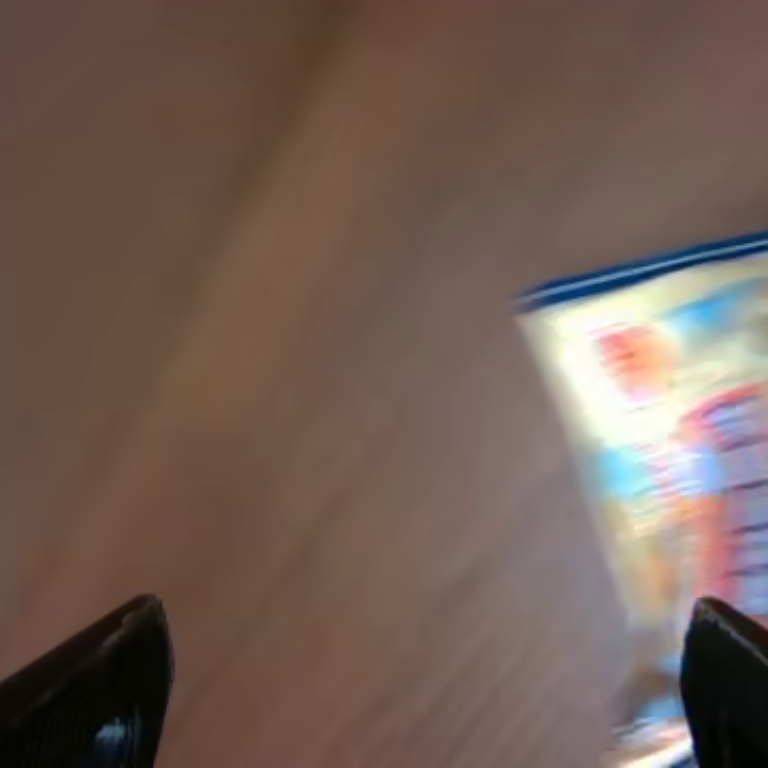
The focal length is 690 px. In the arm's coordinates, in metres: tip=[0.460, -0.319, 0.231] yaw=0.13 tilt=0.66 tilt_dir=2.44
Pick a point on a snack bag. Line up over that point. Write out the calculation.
Snack bag: pixel (749, 446)
Going straight down, the gripper lands at: (667, 485)
Gap right in the image: about 0.032 m
Gap up in the image: about 0.018 m
Image right, in the arm's axes = (cos(yaw), sin(yaw)) = (cos(0.13), sin(0.13)) = (0.992, 0.130)
Image up, in the arm's axes = (-sin(yaw), cos(yaw)) = (-0.130, 0.992)
Move = gap right * image right + gap up * image up = 0.032 * (0.992, 0.130) + 0.018 * (-0.130, 0.992) = (0.029, 0.022) m
Target = tip + move = (0.460, -0.319) + (0.029, 0.022) = (0.489, -0.297) m
Length of the move = sqrt(0.029^2 + 0.022^2) = 0.036 m
Lined up before moving (within 0.02 m)? 0.036 >= 0.02, so no
